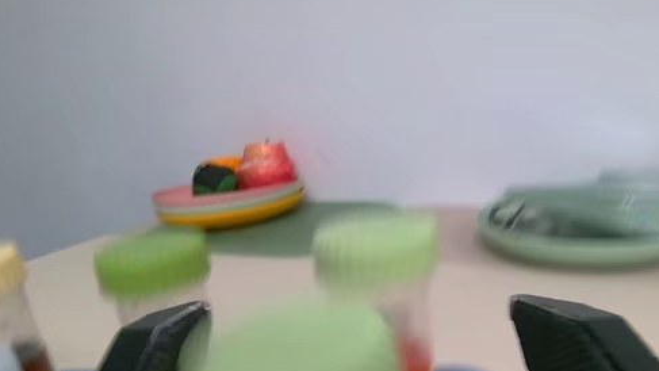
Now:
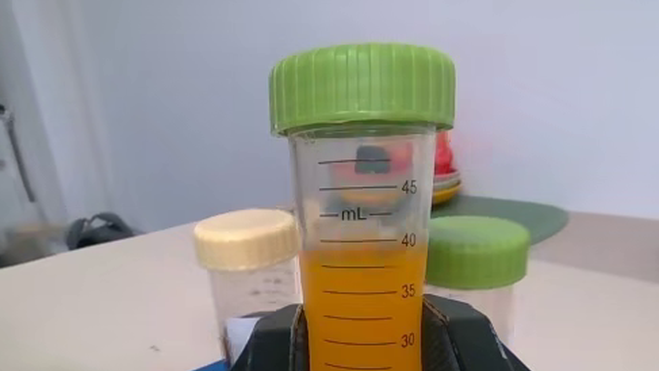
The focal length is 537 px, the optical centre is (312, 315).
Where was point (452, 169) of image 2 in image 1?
[294, 177]
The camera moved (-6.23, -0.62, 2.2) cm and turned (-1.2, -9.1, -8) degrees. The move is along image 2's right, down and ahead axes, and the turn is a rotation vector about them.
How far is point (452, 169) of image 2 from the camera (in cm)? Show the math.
Same point in image 1: (294, 177)
Lens distortion: small
Without the rotation = (294, 177) rotated by (1.2, 9.1, 8) degrees = (400, 168)
Shift in x = 400 − 452 = -52 px
Pixels from centre = 400 − 312 = 88 px
Depth = (focal length × move right − pixels from centre × move ahead) / shift = (537 × (-6.23) − 88 × 2.2) / (-52) = (-3345.51 − 193.6) / (-52) = -3539.11 / (-52) = 68.1 cm
